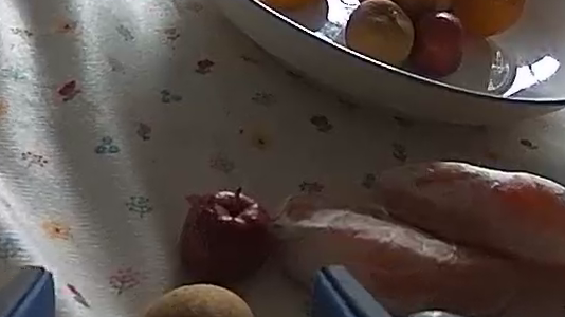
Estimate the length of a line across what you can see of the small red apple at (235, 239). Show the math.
Real span ≈ 2.4 cm
Opposite edges: (181, 232), (273, 244)
Span in the image = √((273 − 181)² + (244 − 232)²) = 93 px
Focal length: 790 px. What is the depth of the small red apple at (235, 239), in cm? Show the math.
Depth = focal length × real span / span in the image = 790 × 2.4 / 93 = 20.4 cm
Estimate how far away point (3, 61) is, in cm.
25.9
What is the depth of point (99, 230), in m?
0.211
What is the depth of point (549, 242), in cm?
20.3
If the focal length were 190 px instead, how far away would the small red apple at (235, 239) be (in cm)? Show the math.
Depth = focal length × real span / span in the image = 190 × 2.4 / 93 = 4.9 cm
